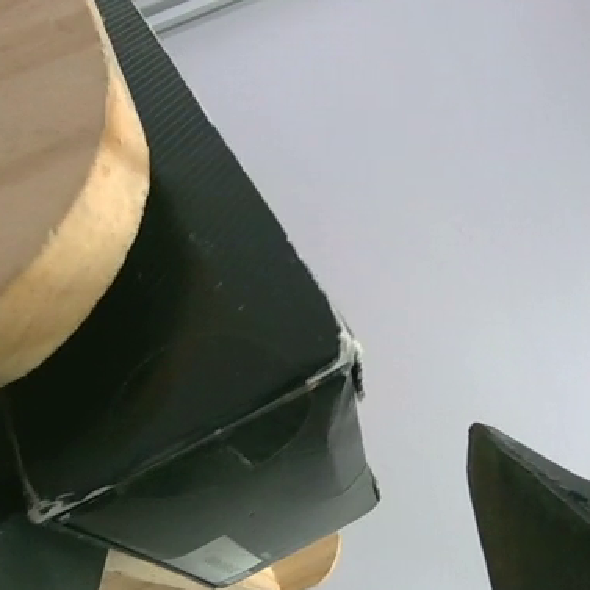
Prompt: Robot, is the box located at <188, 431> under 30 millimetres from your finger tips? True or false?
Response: false

